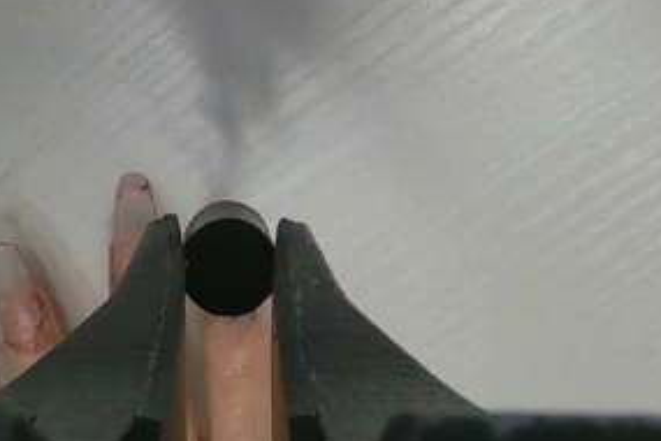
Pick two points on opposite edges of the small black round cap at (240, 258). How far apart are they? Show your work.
True size: about 1.2 cm
Edges: (184, 258), (272, 258)
Size in pixels = 272 - 184 = 88 px
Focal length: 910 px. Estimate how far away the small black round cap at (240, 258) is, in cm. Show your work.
Distance from the camera = focal length * true size / size in pixels = 910 * 1.2 / 88 = 12.4 cm
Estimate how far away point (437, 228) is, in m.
0.182
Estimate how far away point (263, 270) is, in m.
0.122
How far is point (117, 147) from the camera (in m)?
0.177
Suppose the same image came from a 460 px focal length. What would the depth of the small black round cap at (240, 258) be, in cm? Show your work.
Distance from the camera = focal length * true size / size in pixels = 460 * 1.2 / 88 = 6.3 cm
